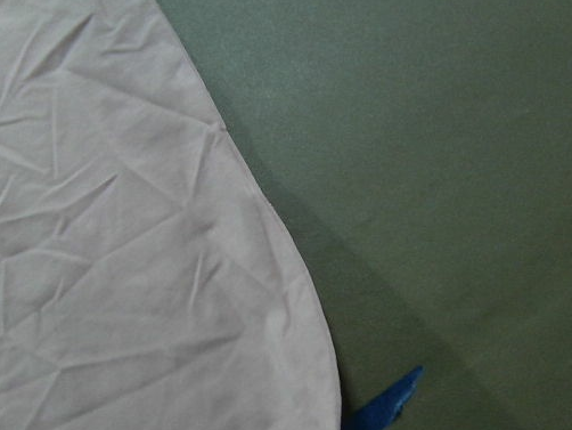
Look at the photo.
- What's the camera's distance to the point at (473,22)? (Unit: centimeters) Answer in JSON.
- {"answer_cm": 21.1}
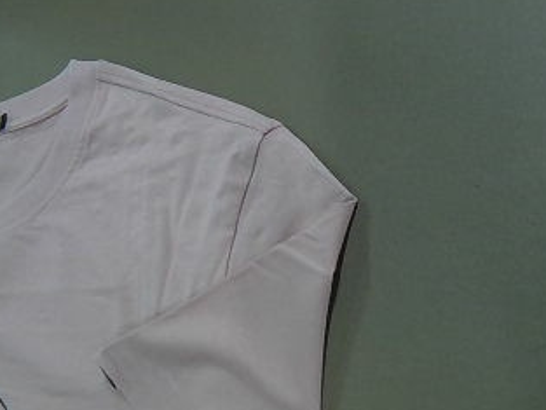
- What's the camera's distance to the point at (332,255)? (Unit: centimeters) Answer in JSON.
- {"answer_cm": 39.4}
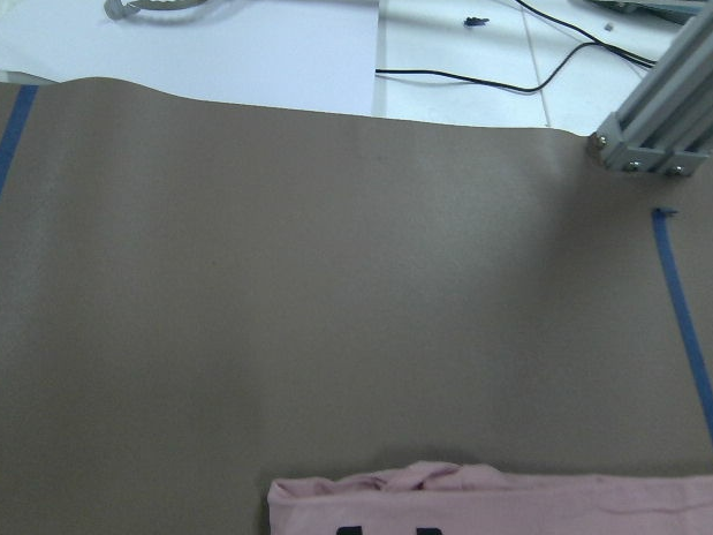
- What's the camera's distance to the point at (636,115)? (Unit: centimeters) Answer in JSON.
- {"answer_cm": 34.6}
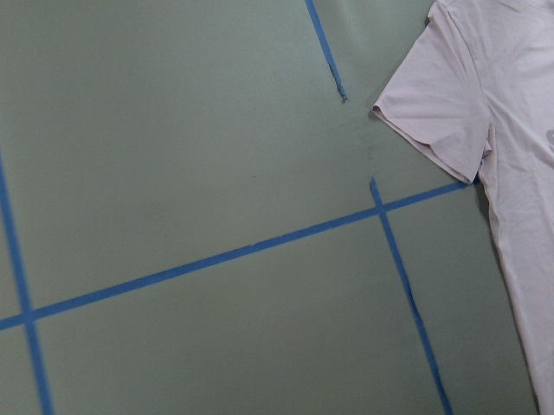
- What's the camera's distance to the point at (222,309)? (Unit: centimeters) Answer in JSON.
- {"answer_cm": 43.8}
